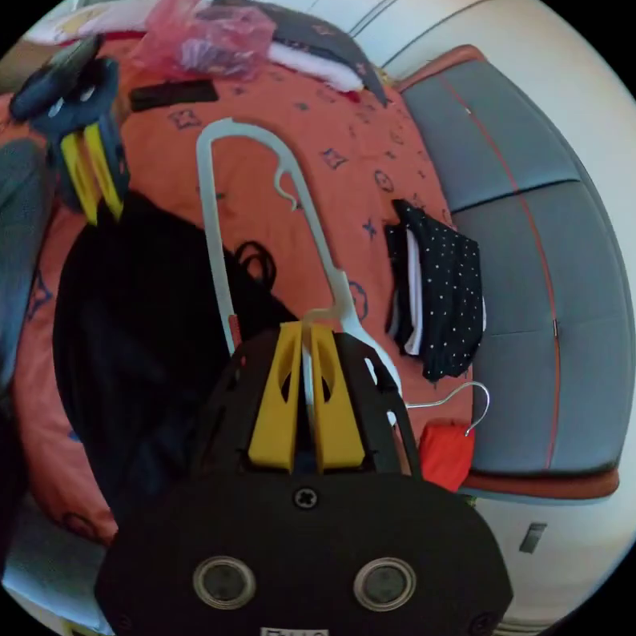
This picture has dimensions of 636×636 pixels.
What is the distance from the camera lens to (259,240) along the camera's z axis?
318mm

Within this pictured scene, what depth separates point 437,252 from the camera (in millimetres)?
426

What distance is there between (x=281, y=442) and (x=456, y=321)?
48.3 centimetres

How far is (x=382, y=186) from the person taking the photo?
51.8cm

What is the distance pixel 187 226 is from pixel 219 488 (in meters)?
0.311

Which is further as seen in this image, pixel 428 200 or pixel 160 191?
pixel 428 200

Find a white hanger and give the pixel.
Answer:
[211, 203]

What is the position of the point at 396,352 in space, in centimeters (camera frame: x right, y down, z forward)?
(16.3, 7.0, 45.2)

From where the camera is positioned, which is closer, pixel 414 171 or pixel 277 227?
pixel 277 227

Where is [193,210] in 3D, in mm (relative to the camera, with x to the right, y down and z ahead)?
(-175, -155, 269)

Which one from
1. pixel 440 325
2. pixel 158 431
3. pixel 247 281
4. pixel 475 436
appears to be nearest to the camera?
pixel 158 431

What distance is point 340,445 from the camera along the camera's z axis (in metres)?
0.062

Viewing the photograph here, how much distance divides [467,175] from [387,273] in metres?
0.683

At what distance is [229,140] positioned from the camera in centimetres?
30.6

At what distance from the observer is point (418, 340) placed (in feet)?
1.390

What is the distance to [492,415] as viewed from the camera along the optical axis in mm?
587

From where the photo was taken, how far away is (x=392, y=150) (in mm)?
604

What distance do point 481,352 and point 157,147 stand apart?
0.982 m
